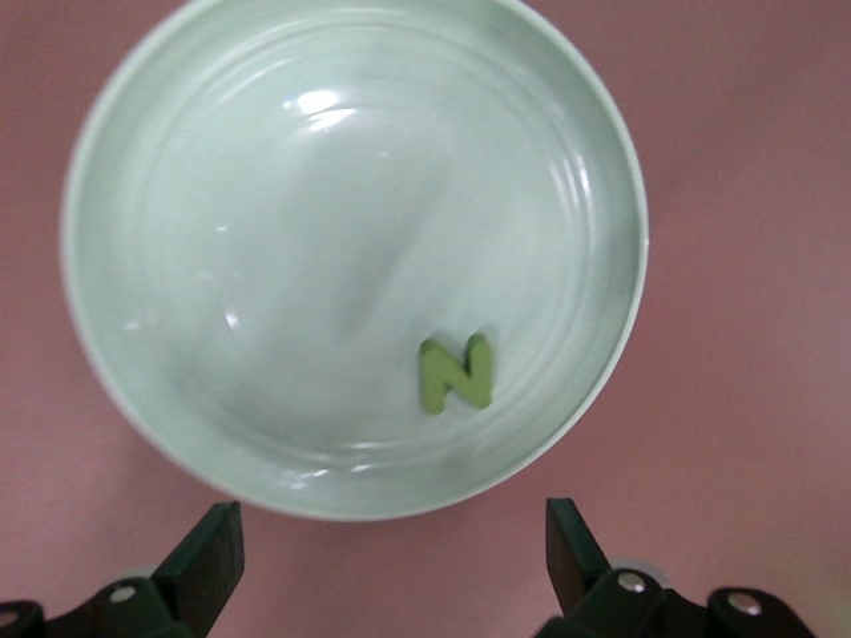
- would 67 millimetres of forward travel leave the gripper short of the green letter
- no
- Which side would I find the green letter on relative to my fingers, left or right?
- right
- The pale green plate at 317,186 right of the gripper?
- no
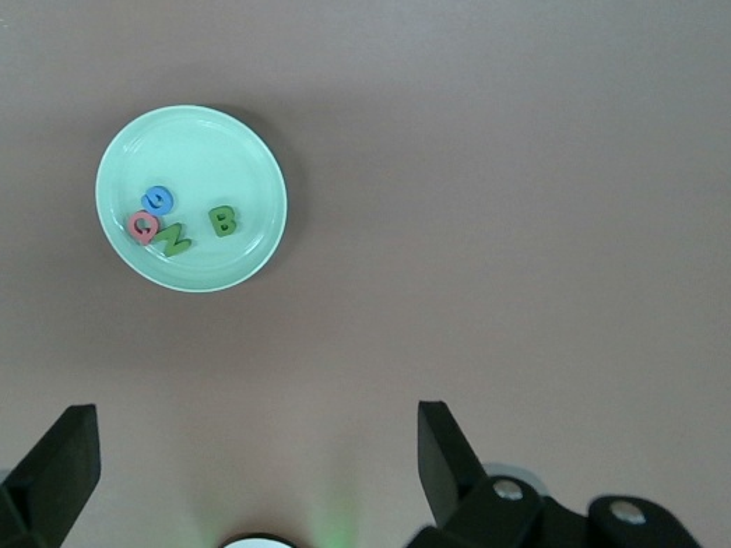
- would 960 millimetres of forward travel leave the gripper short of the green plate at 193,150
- no
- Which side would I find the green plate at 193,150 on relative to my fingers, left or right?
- left
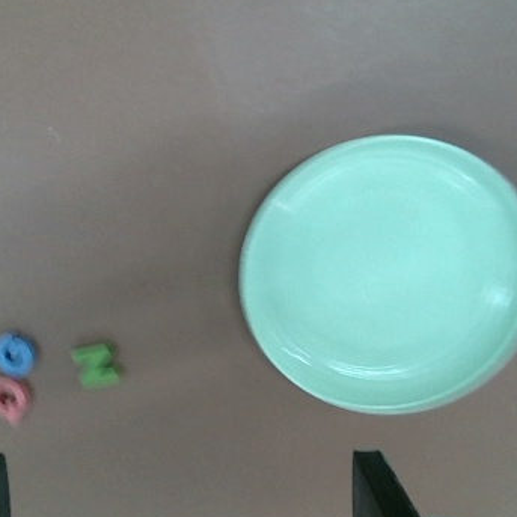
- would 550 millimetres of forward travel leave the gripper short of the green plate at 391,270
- no
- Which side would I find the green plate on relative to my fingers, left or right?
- right
